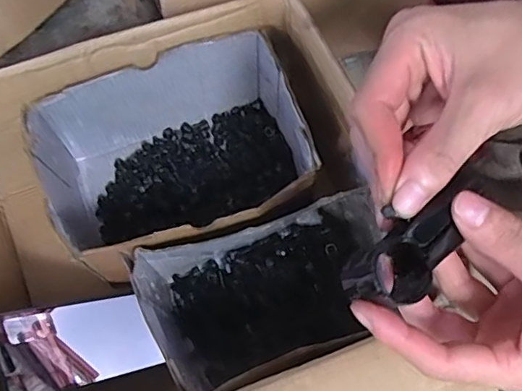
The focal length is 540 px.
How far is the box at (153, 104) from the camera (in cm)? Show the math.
Edges: (46, 207), (292, 95)
Physical span ≈ 23.3 cm
Span in pixels = √((292 - 46)² + (207 - 95)²) = 270 px
Depth = focal length × physical span / span in pixels = 540 × 23.3 / 270 = 46.6 cm
